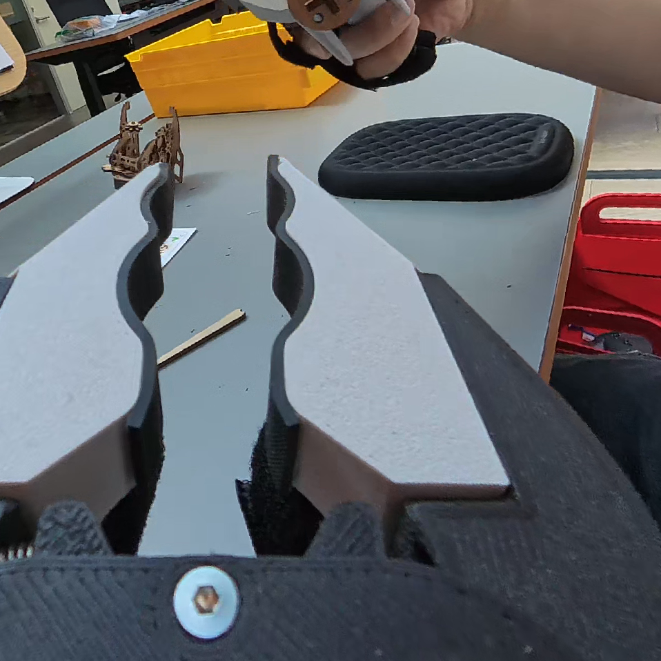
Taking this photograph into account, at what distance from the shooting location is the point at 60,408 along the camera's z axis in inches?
2.78

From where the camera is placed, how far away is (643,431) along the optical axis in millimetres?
432

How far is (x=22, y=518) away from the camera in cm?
6.4

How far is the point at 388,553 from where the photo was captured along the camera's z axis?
0.245ft

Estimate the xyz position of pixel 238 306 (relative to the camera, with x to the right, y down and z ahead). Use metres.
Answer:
(-0.061, -0.018, 0.354)

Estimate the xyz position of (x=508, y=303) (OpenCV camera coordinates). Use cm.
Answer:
(8.8, -2.0, 31.6)

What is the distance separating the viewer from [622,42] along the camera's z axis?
0.341 metres

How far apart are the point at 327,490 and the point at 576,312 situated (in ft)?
3.453

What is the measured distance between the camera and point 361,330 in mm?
88

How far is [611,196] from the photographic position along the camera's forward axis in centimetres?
121.6

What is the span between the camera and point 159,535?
9.37 inches

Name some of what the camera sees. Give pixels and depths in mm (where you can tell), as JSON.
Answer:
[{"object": "grey table", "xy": [458, 248], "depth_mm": 363}, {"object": "partly built wooden model", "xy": [154, 151]}, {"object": "red bag", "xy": [651, 277], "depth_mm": 1253}]

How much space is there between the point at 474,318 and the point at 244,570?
53mm
